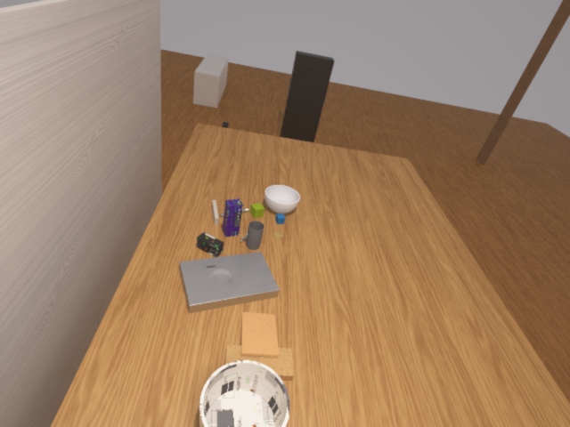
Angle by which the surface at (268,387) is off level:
86°
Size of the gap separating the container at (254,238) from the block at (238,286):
3cm
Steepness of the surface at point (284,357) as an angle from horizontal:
0°
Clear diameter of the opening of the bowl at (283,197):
10cm
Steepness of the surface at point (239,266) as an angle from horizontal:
0°
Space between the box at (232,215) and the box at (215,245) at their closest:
5cm
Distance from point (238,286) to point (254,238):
16cm
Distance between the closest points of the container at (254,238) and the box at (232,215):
3cm
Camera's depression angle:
34°
